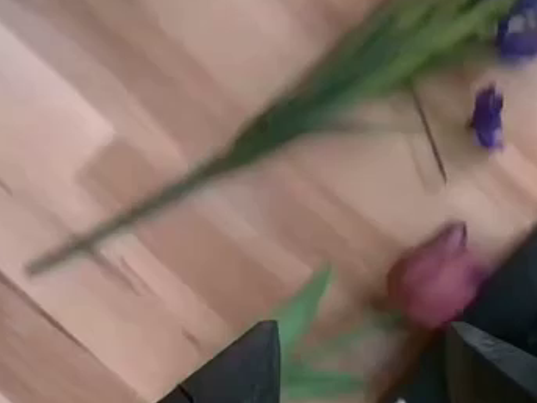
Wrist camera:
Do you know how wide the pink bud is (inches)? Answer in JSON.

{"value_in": 1.6}

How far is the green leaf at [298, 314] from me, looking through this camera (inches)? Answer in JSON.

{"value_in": 9.9}

